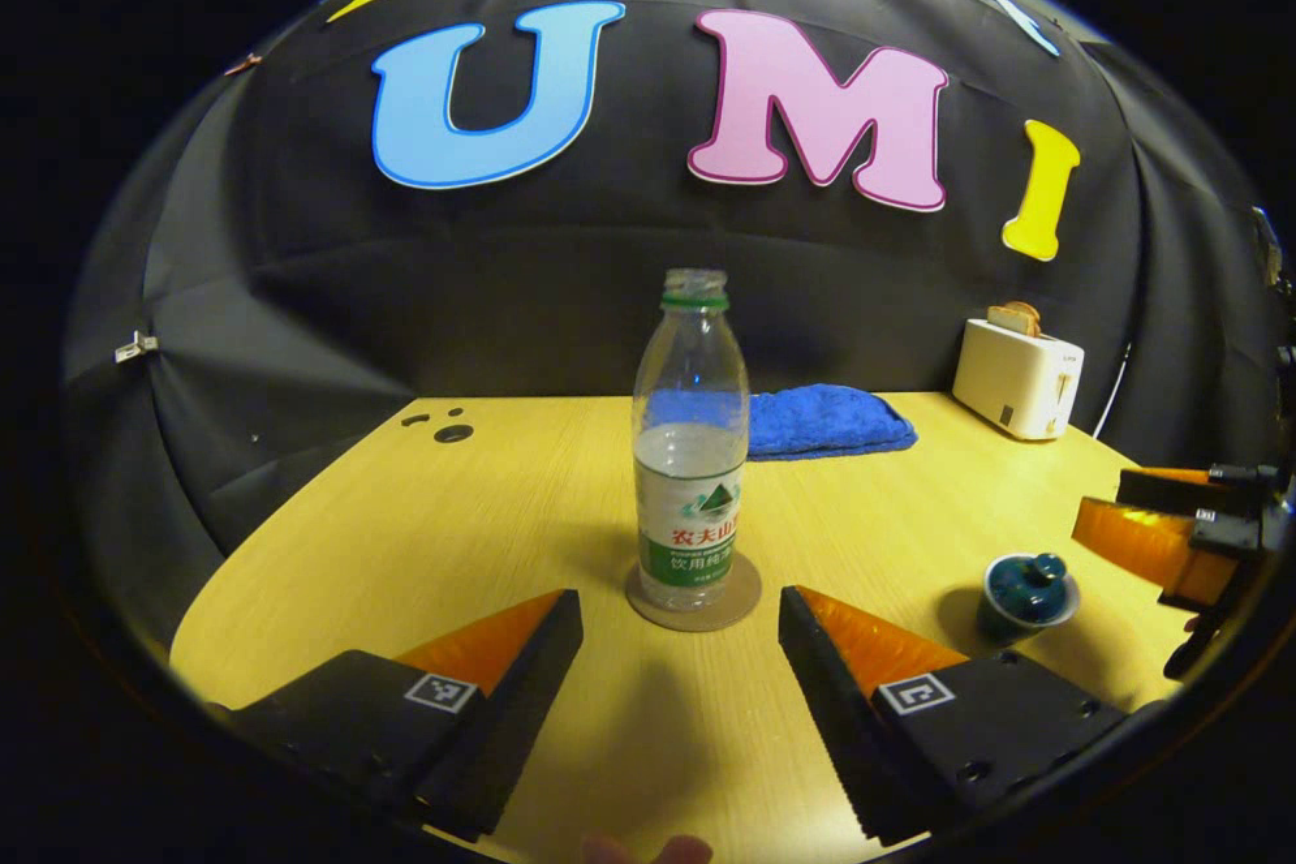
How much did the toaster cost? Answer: I can't tell its price from a photo.
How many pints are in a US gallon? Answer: Eight pints.
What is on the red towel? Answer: The towel is blue, not red.
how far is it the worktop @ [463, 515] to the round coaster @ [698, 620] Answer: A string stretched from the worktop @ [463, 515] to the round coaster @ [698, 620] would measure 23.4 cm.
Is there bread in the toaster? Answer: Yes, there is.
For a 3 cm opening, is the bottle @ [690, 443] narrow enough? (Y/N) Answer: N
